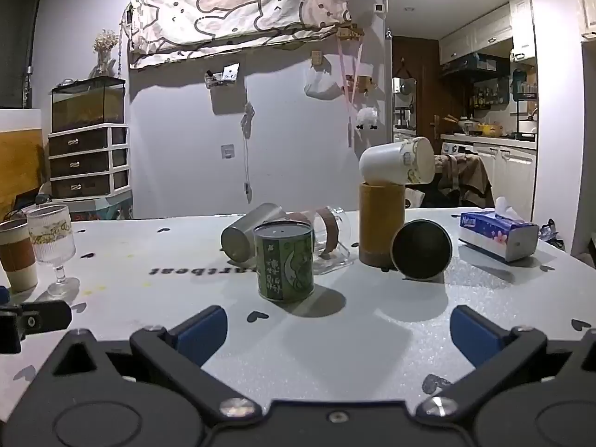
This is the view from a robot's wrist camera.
Input: In the frame, which way do you look from the tissue box at x=508, y=238 to find the white cup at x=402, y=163: down or up?
Output: Up
Input: Toward which side of the frame must the green tin at x=283, y=245 be moved to get to the white cup? Say left or right.
Output: Right
Input: Which way along the image's horizontal axis does the green tin at x=283, y=245 need to go to meet the tissue box at x=508, y=238? Reply with left or right.
Output: Right
Input: is the green tin at x=283, y=245 less than 100 mm across
Reply YES or NO.
Output: YES
Input: To get to the white cup, what vertical direction in the photo does the green tin at x=283, y=245 need to move in?
Output: Up
Input: Is the white cup more than 39 mm wide from edge to edge? Reply YES or NO.
Output: YES
